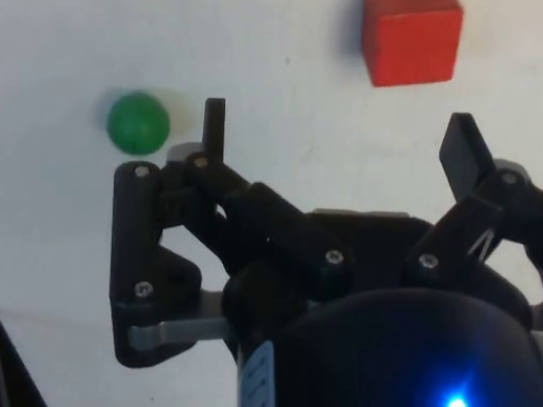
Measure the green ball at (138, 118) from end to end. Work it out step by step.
Physical size ≈ 4.2 cm
Edges: (138, 93), (138, 155)
Size in pixels = 155 - 93 = 62 px
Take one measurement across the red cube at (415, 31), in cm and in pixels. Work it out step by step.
Physical size ≈ 5.9 cm
Edges: (363, 31), (460, 31)
Size in pixels = 460 - 363 = 97 px
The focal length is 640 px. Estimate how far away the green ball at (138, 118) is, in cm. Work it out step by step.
Distance = focal length · physical size / size in pixels = 640 · 4.2 / 62 = 43.4 cm
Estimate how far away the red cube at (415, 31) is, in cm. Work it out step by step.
Distance = focal length · physical size / size in pixels = 640 · 5.9 / 97 = 38.9 cm
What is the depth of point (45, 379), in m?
0.698
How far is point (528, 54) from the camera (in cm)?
44.2
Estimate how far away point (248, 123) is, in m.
0.473
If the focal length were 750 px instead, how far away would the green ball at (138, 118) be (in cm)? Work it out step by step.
Distance = focal length · physical size / size in pixels = 750 · 4.2 / 62 = 50.8 cm
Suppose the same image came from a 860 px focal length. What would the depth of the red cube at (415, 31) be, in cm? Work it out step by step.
Distance = focal length · physical size / size in pixels = 860 · 5.9 / 97 = 52.3 cm
